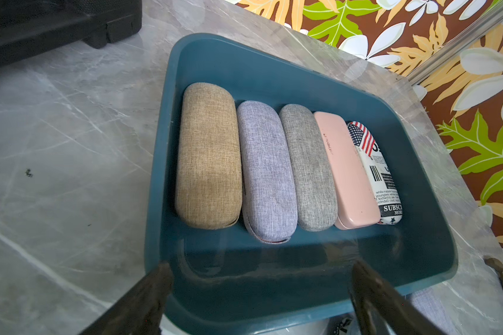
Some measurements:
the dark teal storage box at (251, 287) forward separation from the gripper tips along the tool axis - 0.052 meters
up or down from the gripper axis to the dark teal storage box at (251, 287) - down
